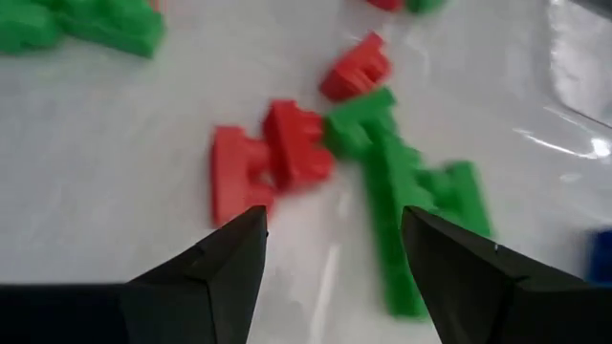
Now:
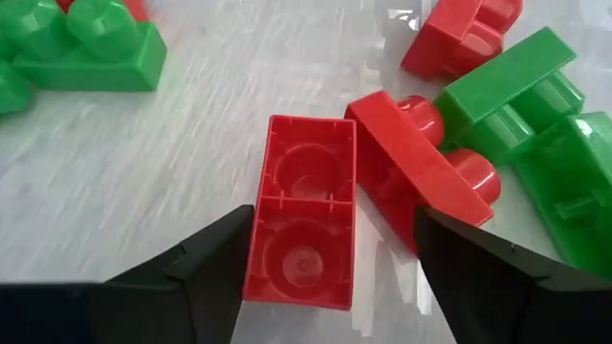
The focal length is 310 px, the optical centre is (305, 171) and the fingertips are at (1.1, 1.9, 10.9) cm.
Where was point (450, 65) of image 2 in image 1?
[342, 95]
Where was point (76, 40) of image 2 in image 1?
[108, 12]
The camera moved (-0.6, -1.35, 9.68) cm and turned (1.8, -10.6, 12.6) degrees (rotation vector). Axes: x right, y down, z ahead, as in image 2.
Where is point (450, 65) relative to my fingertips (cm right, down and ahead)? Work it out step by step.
Same point in image 1: (342, 95)
Lens distortion: small
Without the rotation = (342, 95) rotated by (-1.8, 10.6, -12.6) degrees = (384, 90)
Shift in x = 384 - 450 = -66 px
Pixels from centre = 384 - 305 = 79 px
Depth = (focal length * move right - pixels from centre * move ahead) / shift = (310 * (-0.6) - 79 * 9.68) / (-66) = (-186 - 764.72) / (-66) = -950.72 / (-66) = 14.4 cm
Right of the camera = (x - centre x) * depth / focal length = (450 - 305) * 14.4 / 310 = 6.7 cm
Down from the camera = (y - centre y) * depth / focal length = (65 - 171) * 14.4 / 310 = -4.9 cm
From the fingertips = (right, down, depth) - fingertips = (6.7, -4.9, 14.4) - (1.1, 1.9, 10.9) = (5.6, -6.8, 3.5) cm
If I closed now, would that point be between the fingertips? no
